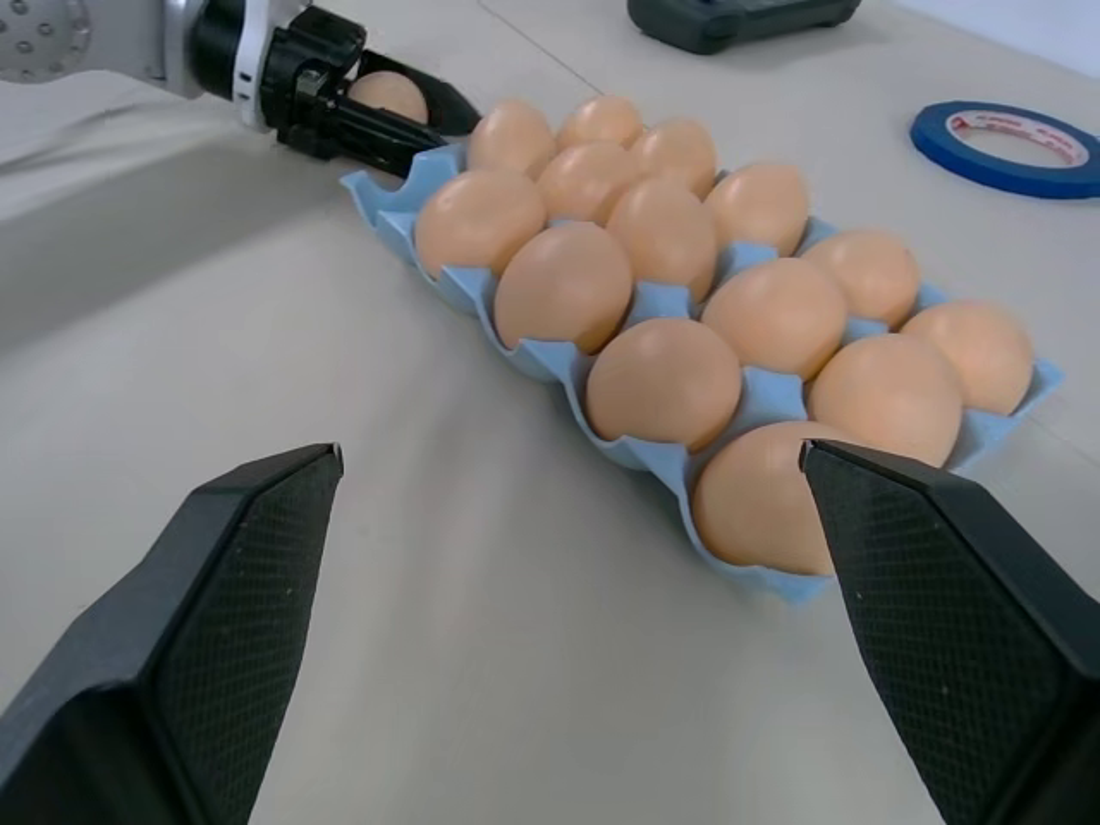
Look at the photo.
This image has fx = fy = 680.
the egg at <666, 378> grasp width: 4 centimeters.
